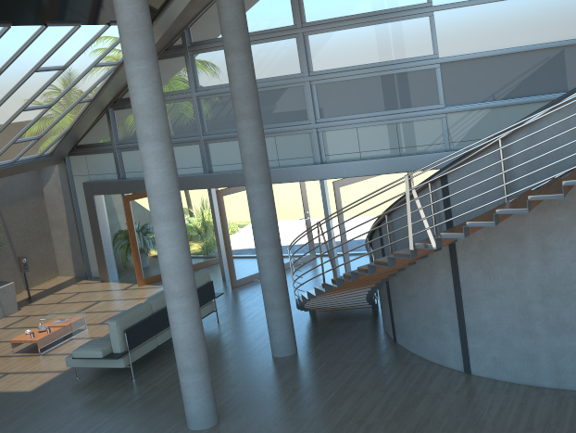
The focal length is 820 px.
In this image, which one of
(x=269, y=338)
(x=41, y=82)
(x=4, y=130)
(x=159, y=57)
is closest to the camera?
(x=269, y=338)

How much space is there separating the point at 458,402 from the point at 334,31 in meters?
7.71

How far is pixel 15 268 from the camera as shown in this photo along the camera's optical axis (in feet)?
61.8

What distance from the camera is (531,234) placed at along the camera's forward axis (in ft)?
30.1

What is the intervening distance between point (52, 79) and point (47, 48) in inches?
51.1

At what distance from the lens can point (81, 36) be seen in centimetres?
1355

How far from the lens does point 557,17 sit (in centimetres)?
1343

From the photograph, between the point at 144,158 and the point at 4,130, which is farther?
the point at 4,130

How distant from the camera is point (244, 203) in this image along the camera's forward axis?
54.1 ft

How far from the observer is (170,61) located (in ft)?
54.4

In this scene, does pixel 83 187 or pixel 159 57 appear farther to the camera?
pixel 83 187

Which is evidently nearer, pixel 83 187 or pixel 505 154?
pixel 505 154

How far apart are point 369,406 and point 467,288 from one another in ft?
6.05

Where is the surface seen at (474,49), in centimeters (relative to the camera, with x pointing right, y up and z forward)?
(322, 288, 1395)

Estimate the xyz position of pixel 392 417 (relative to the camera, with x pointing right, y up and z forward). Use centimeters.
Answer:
(119, -229, 941)

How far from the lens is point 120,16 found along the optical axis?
30.0ft

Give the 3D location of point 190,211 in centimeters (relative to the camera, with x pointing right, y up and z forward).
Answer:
(-216, 11, 1836)

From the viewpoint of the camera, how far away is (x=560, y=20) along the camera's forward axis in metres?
13.4

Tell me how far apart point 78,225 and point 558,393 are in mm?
12849

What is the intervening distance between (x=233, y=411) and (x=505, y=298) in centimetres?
361

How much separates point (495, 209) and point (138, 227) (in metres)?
10.4

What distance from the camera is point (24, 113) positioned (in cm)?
1518

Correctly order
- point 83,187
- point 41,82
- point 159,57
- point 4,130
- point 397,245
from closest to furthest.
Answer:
point 397,245 < point 41,82 < point 4,130 < point 159,57 < point 83,187
